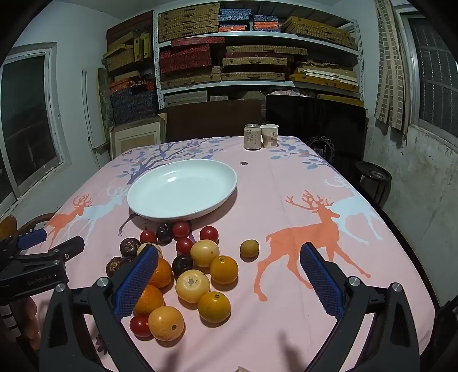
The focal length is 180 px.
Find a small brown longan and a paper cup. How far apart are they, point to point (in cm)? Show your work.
Small brown longan: pixel (249, 248), depth ≈ 24.3 cm
Paper cup: pixel (269, 135), depth ≈ 62.2 cm
Gap across the image ≈ 32.2 cm
Depth gap = 62.2 − 24.3 = 37.9 cm
Straight-line distance = √(gap across the image² + depth gap²) = √(32.2² + 37.9²) = 49.7 cm
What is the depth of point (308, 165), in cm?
49.7
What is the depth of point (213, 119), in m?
1.407
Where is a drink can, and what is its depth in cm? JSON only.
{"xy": [252, 136], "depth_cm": 61.6}
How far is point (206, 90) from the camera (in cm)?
133.2
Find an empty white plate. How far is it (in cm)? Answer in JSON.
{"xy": [183, 190], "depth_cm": 41.3}
